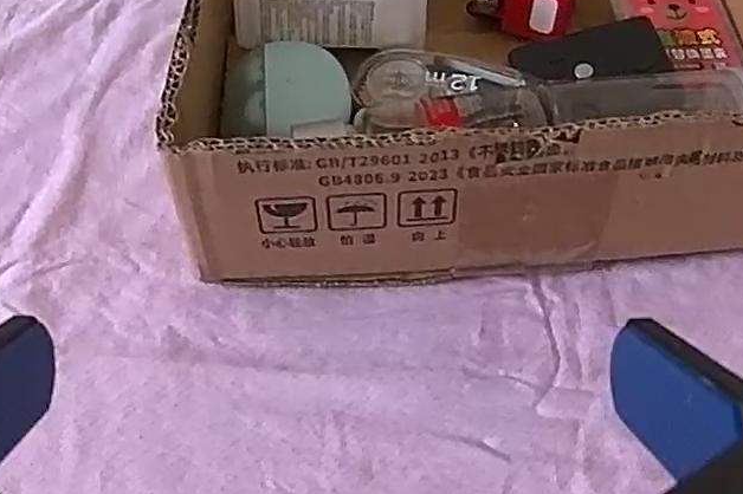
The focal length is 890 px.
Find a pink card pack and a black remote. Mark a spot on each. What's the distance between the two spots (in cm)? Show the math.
Pink card pack: at (676, 11), depth ≈ 39.3 cm
Black remote: at (593, 52), depth ≈ 37.2 cm
Offset across the image ≈ 5.3 cm
Depth offset = 39.3 - 37.2 = 2.1 cm
Straight-line distance = √(offset across the image² + depth offset²) = √(5.3² + 2.1²) = 5.7 cm
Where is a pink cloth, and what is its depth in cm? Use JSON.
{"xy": [60, 176], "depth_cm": 37.4}
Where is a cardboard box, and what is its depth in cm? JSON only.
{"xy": [510, 206], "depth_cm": 29.9}
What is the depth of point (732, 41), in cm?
37.8
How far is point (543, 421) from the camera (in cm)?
28.5
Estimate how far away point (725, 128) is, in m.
0.28
